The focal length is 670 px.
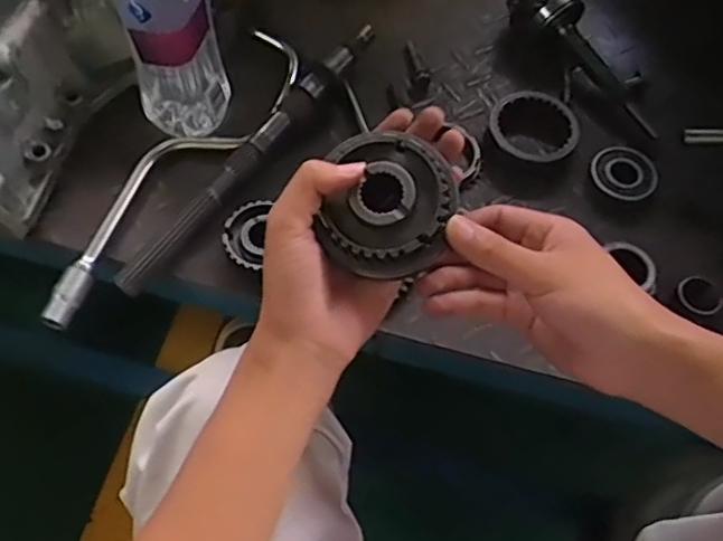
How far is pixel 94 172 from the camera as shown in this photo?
0.51 metres

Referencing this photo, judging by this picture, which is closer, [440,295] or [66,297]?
[440,295]

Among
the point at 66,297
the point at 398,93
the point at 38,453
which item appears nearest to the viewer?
the point at 66,297

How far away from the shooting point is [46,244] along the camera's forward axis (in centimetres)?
48.9

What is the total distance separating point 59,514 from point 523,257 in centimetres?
92.6

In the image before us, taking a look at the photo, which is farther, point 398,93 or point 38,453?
point 38,453

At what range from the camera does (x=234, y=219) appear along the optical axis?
47.3 cm

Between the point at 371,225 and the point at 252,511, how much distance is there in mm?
168

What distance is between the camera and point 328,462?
1.398 feet

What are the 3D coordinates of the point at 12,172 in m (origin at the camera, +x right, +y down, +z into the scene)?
(-0.242, -0.068, 0.469)

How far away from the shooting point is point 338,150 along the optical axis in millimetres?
371

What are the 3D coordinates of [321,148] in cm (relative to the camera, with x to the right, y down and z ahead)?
(-3.1, -9.6, 53.0)

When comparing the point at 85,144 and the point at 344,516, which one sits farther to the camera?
the point at 85,144

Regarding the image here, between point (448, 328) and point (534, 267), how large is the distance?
110mm

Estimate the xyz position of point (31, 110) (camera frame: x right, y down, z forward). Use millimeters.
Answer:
(-235, -114, 481)

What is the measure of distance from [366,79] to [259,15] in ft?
0.41

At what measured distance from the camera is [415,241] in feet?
1.15

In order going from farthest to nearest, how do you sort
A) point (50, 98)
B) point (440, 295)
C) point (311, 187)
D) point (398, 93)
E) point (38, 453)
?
point (38, 453)
point (398, 93)
point (50, 98)
point (440, 295)
point (311, 187)

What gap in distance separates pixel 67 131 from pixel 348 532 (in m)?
0.35

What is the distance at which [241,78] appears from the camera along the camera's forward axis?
576mm

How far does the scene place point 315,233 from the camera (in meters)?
0.36

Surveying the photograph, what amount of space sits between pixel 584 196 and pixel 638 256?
0.09 m

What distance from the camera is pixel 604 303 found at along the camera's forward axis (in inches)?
13.23
